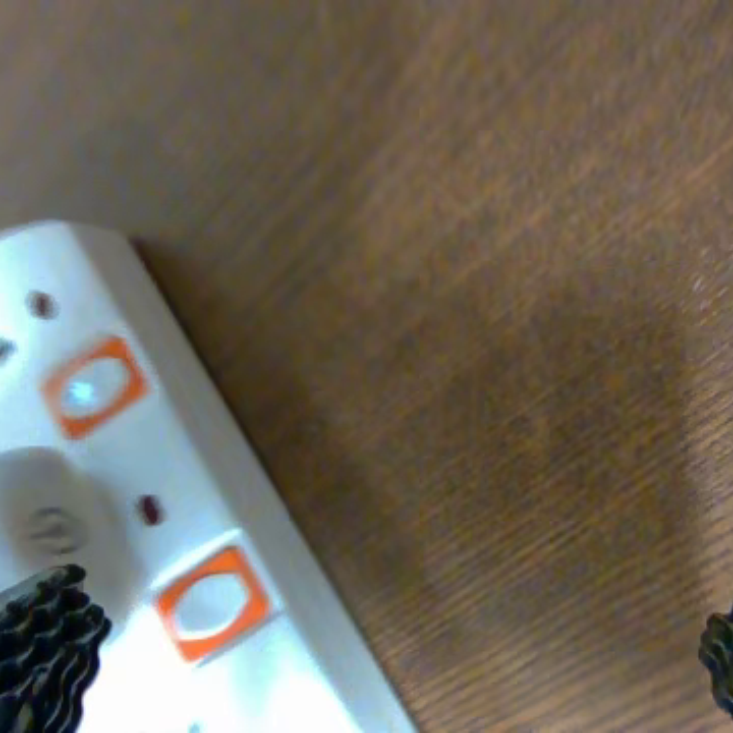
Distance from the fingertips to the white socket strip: 8 centimetres.
